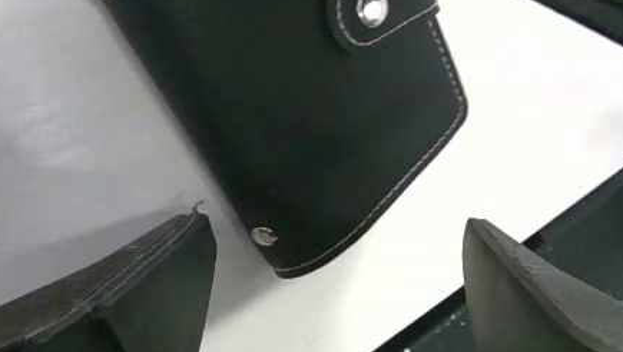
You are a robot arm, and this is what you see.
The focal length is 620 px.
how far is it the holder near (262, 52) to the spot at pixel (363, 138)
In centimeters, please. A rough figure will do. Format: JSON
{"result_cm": 4}
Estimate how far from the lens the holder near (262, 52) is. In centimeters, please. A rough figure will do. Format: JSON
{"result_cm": 15}
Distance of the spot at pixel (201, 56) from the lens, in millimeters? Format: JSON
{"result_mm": 138}
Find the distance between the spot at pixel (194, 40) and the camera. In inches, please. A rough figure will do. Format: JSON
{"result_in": 5}
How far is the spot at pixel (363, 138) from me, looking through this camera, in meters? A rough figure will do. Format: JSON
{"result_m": 0.17}
